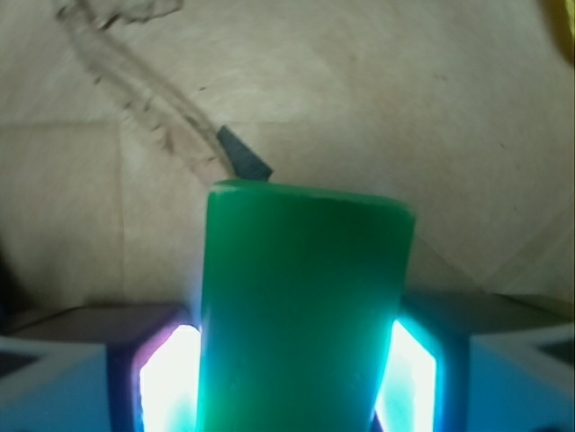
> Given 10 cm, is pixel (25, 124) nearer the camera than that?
yes
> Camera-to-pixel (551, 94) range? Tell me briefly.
Around 6.4 cm.
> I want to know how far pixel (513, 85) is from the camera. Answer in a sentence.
I'd estimate 6.4 cm.
